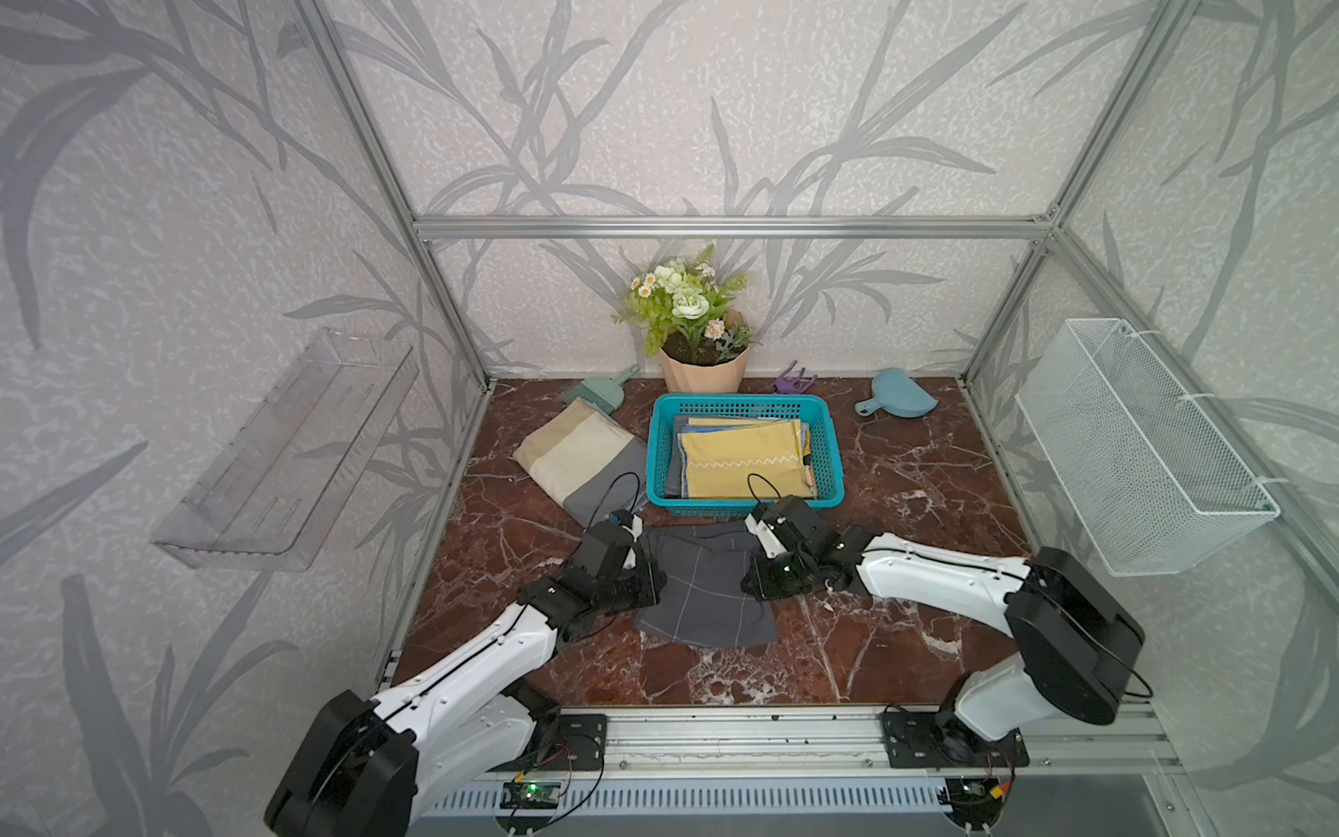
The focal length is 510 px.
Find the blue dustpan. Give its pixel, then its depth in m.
(894, 391), 1.202 m
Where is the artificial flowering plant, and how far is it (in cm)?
(681, 307), 91.4 cm
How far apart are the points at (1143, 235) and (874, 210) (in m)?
0.416
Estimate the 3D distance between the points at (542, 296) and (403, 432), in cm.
38.8
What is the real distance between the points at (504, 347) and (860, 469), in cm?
85.8
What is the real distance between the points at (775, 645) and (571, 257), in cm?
81.9
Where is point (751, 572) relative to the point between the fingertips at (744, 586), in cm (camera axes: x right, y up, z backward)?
0.8, 3.5, 3.6
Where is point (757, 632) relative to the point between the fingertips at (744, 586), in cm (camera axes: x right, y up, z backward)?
1.7, -5.6, 5.0
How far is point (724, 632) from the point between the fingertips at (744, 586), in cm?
8.0
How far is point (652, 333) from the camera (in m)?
0.978
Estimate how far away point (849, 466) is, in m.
1.070
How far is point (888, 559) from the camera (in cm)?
59.0
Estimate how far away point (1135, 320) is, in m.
0.781
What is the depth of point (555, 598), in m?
0.616
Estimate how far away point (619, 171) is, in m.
0.909
